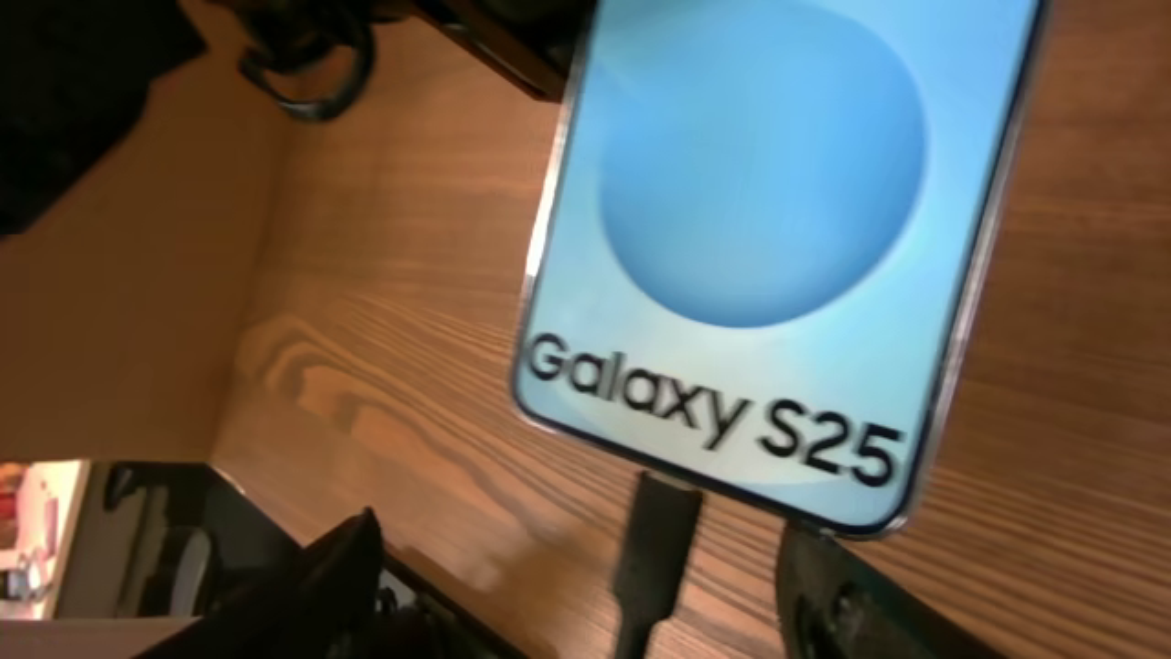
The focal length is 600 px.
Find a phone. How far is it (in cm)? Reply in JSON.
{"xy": [762, 246], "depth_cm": 9.3}
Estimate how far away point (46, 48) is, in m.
0.128
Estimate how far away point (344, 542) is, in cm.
8.1
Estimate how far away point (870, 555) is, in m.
0.317
